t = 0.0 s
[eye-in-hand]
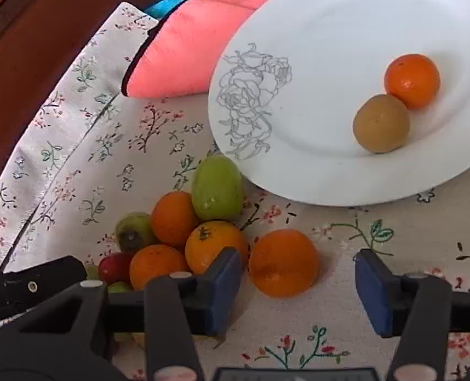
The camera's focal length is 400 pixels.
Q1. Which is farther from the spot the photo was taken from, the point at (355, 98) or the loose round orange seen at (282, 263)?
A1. The point at (355, 98).

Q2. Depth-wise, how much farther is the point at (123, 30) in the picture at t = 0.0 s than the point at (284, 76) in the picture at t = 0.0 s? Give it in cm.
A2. 17 cm.

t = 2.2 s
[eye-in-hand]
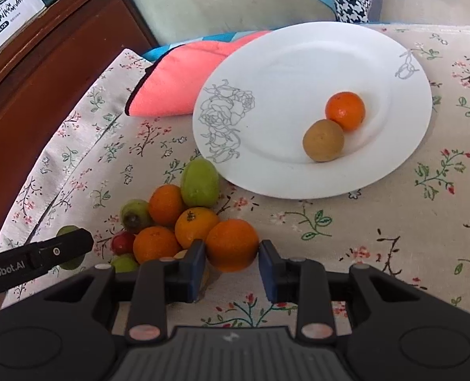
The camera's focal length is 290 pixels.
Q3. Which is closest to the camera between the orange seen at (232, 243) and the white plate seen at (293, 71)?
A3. The orange.

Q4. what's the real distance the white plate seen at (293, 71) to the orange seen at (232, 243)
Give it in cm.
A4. 19 cm.

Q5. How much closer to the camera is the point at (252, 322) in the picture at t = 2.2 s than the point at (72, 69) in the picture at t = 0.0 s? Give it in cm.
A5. 24 cm.

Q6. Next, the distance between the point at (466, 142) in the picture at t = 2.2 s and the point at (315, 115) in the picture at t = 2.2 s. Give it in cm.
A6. 12 cm.

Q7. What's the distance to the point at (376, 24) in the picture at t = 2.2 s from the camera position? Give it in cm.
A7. 28 cm.

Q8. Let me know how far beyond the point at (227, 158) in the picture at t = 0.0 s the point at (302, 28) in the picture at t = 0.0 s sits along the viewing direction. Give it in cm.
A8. 4 cm.

